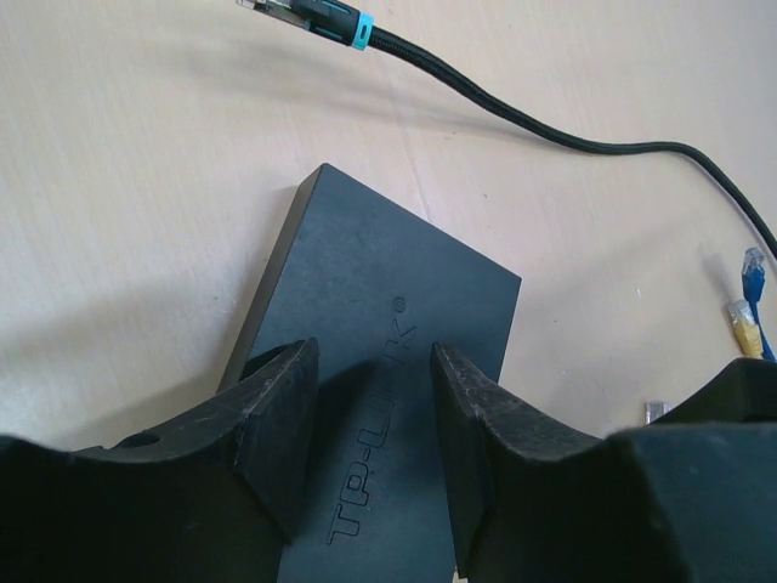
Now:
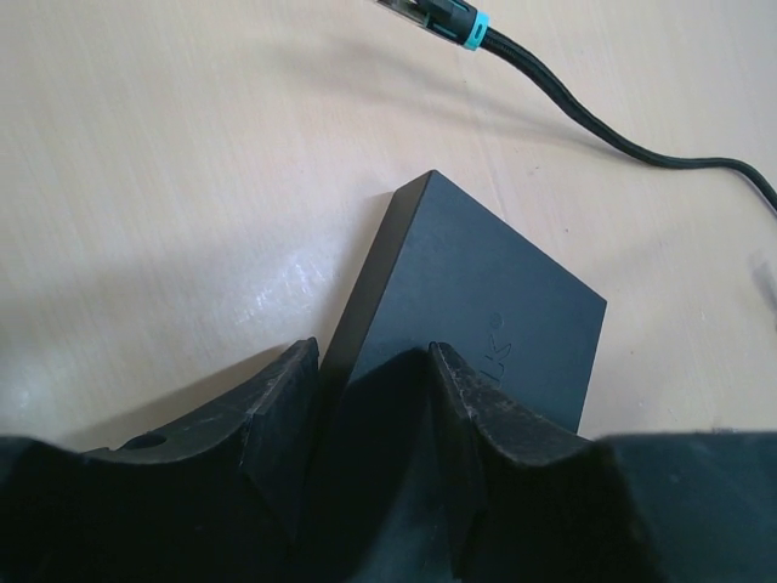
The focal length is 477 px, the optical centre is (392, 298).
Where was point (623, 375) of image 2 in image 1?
[547, 347]
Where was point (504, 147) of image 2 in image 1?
[425, 136]
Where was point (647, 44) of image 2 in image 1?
[585, 35]
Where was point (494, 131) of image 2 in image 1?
[415, 122]
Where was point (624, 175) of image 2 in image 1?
[554, 160]
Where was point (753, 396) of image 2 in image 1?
[693, 371]
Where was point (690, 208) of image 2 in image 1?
[627, 191]
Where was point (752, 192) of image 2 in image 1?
[699, 176]
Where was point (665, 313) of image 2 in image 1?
[596, 291]
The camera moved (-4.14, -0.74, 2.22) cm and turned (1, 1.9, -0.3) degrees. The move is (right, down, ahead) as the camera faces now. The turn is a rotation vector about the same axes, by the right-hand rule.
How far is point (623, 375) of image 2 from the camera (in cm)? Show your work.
In image 1: (547, 347)
Lens distortion: small
Without the rotation = (547, 347) rotated by (-1, -1.9, 0.3) degrees = (530, 356)
Parallax in x = 530 - 623 = -93 px
Pixels from centre = 530 - 392 = 138 px
Depth = (focal length * move right - pixels from centre * move ahead) / parallax = (477 * (-4.14) - 138 * 2.22) / (-93) = (-1974.78 - 306.36) / (-93) = -2281.14 / (-93) = 24.5 cm
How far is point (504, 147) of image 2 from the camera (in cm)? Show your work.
In image 1: (425, 136)
Lens distortion: small
Without the rotation = (425, 136) rotated by (-1, -1.9, 0.3) degrees = (410, 146)
Parallax in x = 410 - 504 = -94 px
Pixels from centre = 410 - 392 = 18 px
Depth = (focal length * move right - pixels from centre * move ahead) / parallax = (477 * (-4.14) - 18 * 2.22) / (-94) = (-1974.78 - 39.96) / (-94) = -2014.74 / (-94) = 21.4 cm
